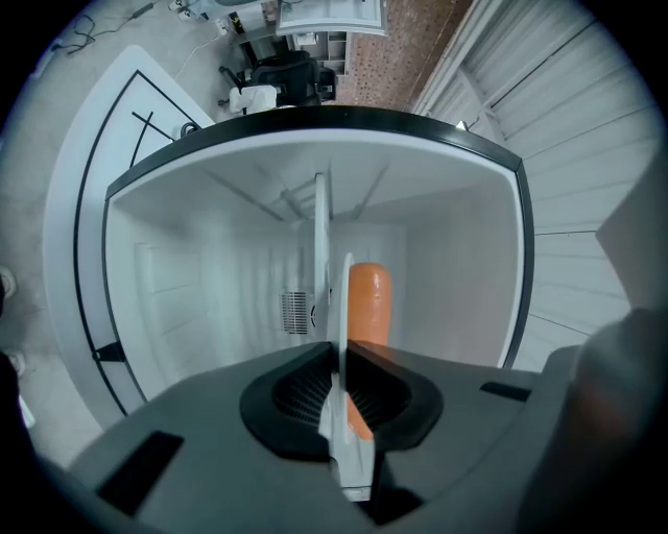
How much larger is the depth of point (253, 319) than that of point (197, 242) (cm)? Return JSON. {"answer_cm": 5.4}
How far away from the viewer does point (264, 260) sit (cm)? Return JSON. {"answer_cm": 28.2}
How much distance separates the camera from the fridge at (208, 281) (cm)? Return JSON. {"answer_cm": 26.6}
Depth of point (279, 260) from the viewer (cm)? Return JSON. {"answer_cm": 28.2}
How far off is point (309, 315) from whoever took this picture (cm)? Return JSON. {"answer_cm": 28.9}
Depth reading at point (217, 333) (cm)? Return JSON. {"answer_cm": 27.8}
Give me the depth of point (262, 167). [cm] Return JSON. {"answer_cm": 9.7}
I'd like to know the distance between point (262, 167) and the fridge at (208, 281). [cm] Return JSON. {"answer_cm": 28.3}
